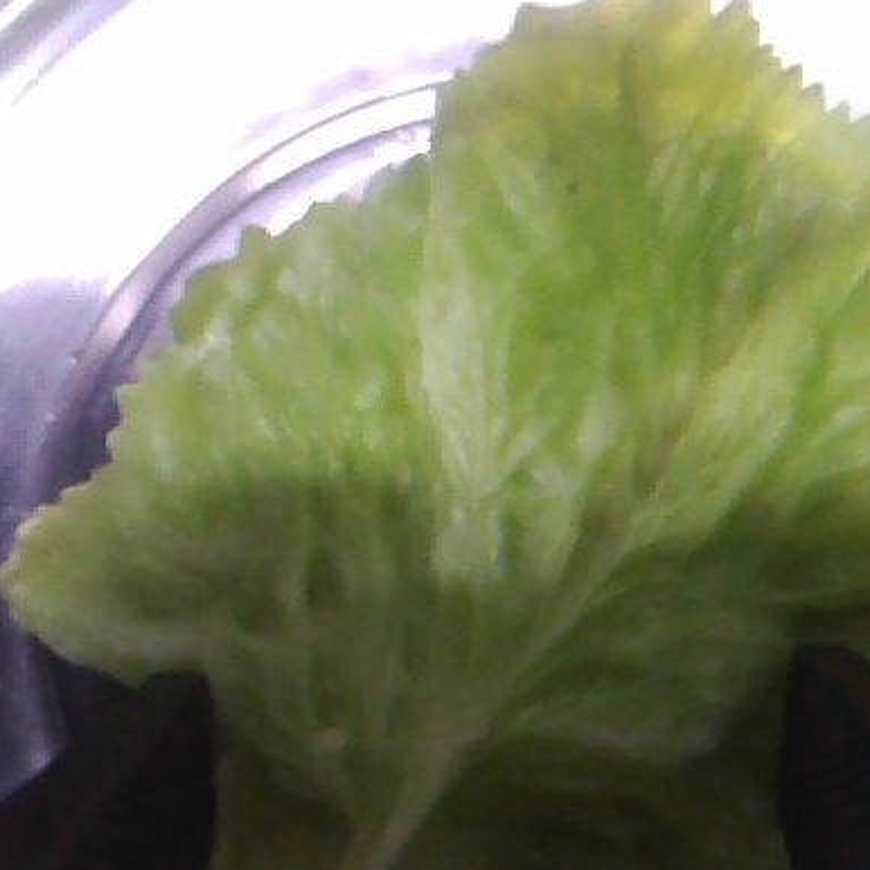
[request] From the wrist camera view, how far is the lettuce leaf from the fingertips? In meters, please. Number only.
[reply] 0.041
